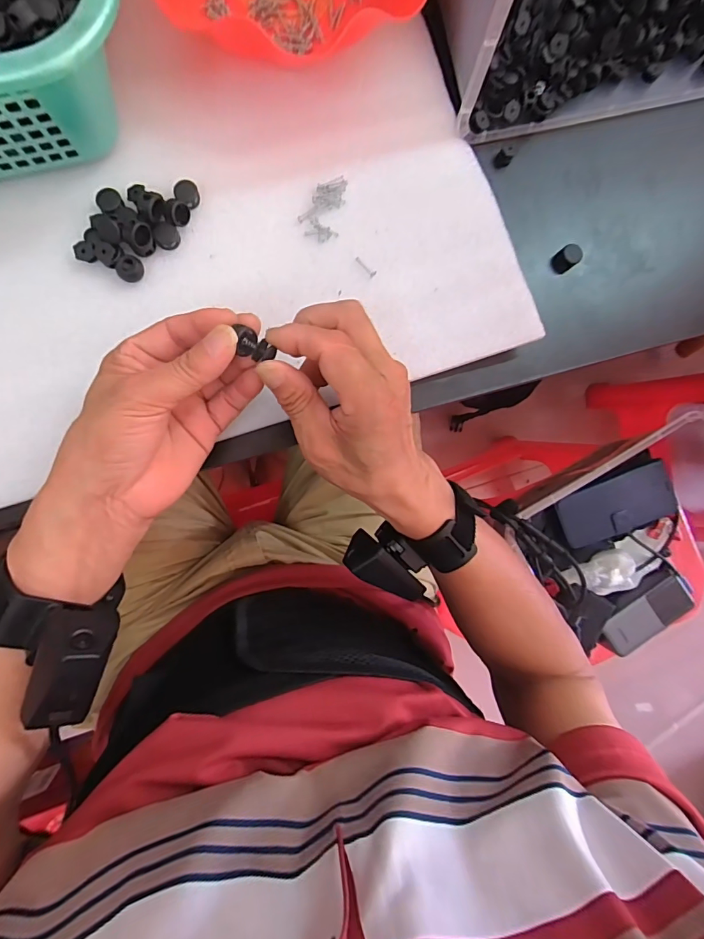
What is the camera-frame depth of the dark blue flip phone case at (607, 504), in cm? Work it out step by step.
Edge pixels: (559, 528), (671, 481)
Actual span across the view ≈ 16.4 cm
Apparent span = √((671 - 559)² + (528 - 481)²) = 121 px
Focal length ≈ 430 px
Distance from the camera = focal length × actual span / apparent span = 430 × 16.4 / 121 = 58.3 cm
